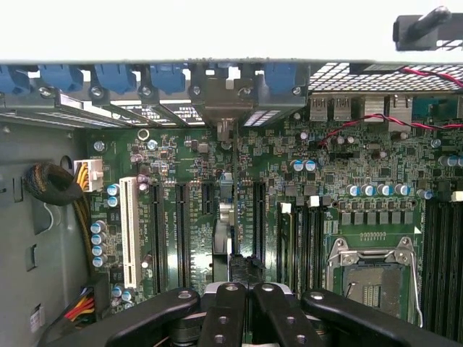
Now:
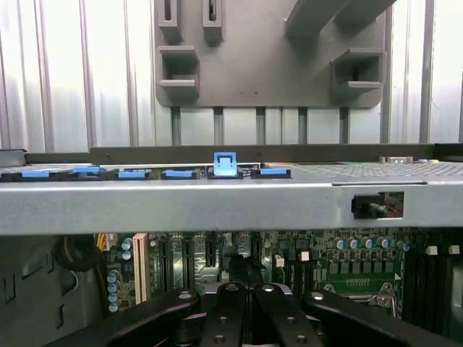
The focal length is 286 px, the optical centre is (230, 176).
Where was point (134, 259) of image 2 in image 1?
[122, 206]
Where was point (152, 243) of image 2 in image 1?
[141, 187]
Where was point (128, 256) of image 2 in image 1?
[114, 203]
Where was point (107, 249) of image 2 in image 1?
[90, 190]
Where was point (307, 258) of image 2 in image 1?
[316, 204]
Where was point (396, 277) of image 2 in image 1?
[416, 231]
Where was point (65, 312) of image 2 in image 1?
[38, 254]
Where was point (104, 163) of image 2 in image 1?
hidden
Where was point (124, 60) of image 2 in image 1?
out of view
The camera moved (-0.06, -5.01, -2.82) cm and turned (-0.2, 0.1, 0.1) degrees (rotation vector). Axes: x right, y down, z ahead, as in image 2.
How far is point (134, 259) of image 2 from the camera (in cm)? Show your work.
Same point in image 1: (122, 206)
Lens distortion: small
With the camera's turn undone = (122, 206) rotated by (0.2, -0.1, -0.1) degrees = (122, 205)
Shift in y = 205 - 259 = -54 px
Pixels from centre = 205 - 176 = 29 px
Depth = (focal length * move down - pixels from centre * move ahead) / shift = (286 * (-5.01) - 29 * (-2.82)) / (-54) = (-1432.86 - (-81.78)) / (-54) = -1351.08 / (-54) = 25.0 cm
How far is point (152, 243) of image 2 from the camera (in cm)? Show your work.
Same point in image 1: (141, 187)
Lens distortion: small
With the camera's turn undone = (141, 187) rotated by (0.2, -0.1, -0.1) degrees = (140, 186)
Shift in y = 186 - 243 = -57 px
Pixels from centre = 186 - 176 = 10 px
Depth = (focal length * move down - pixels from centre * move ahead) / shift = (286 * (-5.01) - 10 * (-2.82)) / (-57) = (-1432.86 - (-28.2)) / (-57) = -1404.66 / (-57) = 24.6 cm
